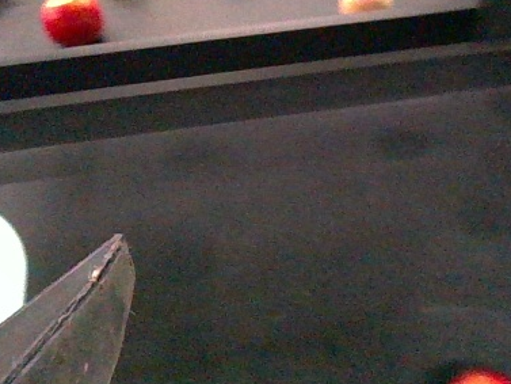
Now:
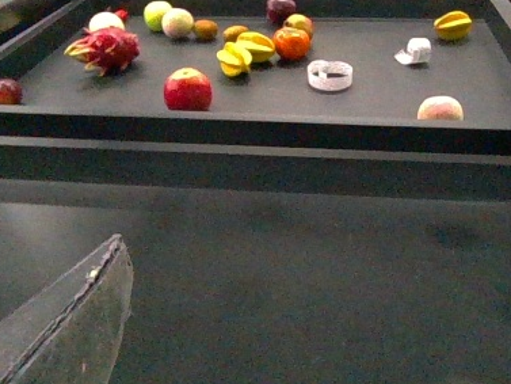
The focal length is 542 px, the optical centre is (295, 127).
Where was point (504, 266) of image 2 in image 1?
[460, 170]
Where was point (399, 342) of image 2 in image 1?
[366, 279]
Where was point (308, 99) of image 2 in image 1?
[216, 4]
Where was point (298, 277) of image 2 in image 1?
[245, 226]
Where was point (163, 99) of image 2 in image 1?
[45, 34]
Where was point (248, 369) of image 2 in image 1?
[211, 347]
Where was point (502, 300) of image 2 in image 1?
[463, 209]
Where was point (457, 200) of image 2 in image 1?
[399, 101]
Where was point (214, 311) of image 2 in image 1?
[159, 286]
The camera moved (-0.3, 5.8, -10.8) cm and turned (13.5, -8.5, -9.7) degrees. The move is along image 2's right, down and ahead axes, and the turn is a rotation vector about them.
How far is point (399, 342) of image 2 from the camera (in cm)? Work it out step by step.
Same point in image 1: (366, 279)
Lens distortion: small
Corrected for the turn = (366, 279) rotated by (-13.5, 8.5, 9.7) degrees = (420, 455)
Shift in y = 455 − 342 = 113 px
Pixels from centre = 455 − 127 = 328 px
Depth = (focal length × move down − pixels from centre × move ahead) ÷ shift = (542 × 5.8 − 328 × (-10.8)) ÷ 113 = (3143.6 − (-3542.4)) ÷ 113 = 6686 ÷ 113 = 59.2 cm
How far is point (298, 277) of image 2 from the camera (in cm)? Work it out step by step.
Same point in image 1: (245, 226)
Lens distortion: small
Corrected for the turn = (245, 226) rotated by (-13.5, 8.5, 9.7) degrees = (296, 361)
Shift in y = 361 − 277 = 84 px
Pixels from centre = 361 − 127 = 234 px
Depth = (focal length × move down − pixels from centre × move ahead) ÷ shift = (542 × 5.8 − 234 × (-10.8)) ÷ 84 = (3143.6 − (-2527.2)) ÷ 84 = 5670.8 ÷ 84 = 67.5 cm
